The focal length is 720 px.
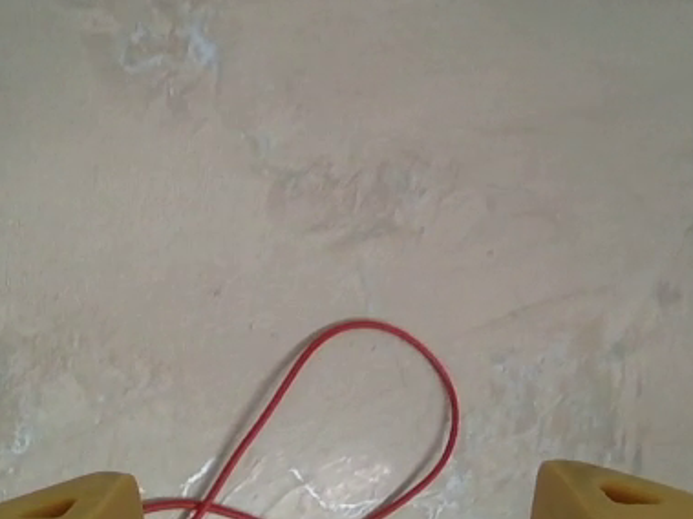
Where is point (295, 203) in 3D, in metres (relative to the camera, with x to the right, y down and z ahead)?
(-0.022, -0.024, 0.304)

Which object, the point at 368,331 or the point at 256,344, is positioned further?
the point at 368,331

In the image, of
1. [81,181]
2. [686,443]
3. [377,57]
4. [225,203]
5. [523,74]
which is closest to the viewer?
[81,181]

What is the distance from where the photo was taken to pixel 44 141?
0.829 ft

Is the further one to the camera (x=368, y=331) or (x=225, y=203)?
(x=368, y=331)

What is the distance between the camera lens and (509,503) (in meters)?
0.354

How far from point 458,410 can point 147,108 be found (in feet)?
0.644

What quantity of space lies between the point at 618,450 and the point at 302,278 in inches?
8.51

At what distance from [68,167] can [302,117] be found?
10.2 cm

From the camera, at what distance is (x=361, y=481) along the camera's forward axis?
31.1 cm

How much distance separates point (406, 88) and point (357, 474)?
0.586 feet

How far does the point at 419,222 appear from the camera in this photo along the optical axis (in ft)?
1.108

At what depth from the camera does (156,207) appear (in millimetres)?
272

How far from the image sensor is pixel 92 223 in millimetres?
259

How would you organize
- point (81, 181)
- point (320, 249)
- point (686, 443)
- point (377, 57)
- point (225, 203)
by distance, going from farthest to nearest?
1. point (686, 443)
2. point (377, 57)
3. point (320, 249)
4. point (225, 203)
5. point (81, 181)

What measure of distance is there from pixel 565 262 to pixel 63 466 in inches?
10.53

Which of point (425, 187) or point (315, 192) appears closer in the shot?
point (315, 192)

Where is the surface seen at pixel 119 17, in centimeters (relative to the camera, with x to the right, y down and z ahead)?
(-8.8, -9.4, 27.0)

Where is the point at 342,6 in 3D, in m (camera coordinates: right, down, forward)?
(-0.002, -0.116, 0.324)

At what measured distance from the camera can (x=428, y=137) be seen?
345 mm

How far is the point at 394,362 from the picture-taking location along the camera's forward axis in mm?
324

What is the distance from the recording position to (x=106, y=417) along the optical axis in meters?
0.258

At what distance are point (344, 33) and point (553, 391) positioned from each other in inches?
8.25
